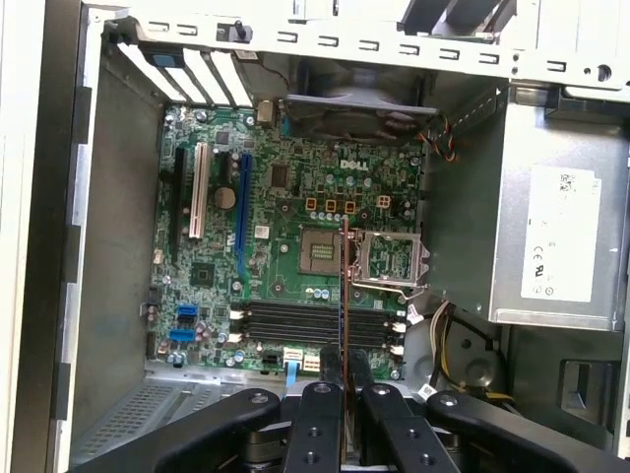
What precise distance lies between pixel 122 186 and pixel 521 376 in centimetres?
38.0

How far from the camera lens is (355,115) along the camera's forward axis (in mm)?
250

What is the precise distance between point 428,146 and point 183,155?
23.0 centimetres

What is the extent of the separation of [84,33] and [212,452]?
22.5cm

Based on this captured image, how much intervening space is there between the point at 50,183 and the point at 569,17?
0.471m

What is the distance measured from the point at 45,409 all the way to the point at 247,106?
277 mm

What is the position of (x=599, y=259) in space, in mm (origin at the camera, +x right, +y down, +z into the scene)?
(170, 11, 230)

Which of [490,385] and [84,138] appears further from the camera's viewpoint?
[490,385]

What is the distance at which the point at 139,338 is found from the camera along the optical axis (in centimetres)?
35.5

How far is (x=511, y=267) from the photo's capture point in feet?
0.751

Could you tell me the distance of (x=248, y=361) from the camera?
0.370 m

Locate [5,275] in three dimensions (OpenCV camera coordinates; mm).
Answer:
(-165, 18, 205)

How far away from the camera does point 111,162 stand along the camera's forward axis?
0.285m

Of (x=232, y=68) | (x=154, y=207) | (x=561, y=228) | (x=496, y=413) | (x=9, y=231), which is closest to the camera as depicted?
(x=496, y=413)

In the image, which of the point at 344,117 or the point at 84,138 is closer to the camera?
the point at 84,138

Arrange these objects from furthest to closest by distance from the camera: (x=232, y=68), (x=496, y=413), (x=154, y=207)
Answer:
(x=154, y=207), (x=232, y=68), (x=496, y=413)

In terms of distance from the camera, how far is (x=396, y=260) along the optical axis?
0.369 m

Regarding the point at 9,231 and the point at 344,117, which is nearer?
the point at 9,231

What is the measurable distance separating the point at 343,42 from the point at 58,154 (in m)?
0.165

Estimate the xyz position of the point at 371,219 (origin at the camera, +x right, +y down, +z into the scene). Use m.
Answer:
(0.052, -0.021, 0.367)

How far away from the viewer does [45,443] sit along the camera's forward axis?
21.2 cm

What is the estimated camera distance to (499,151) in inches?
9.10

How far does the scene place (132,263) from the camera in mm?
330
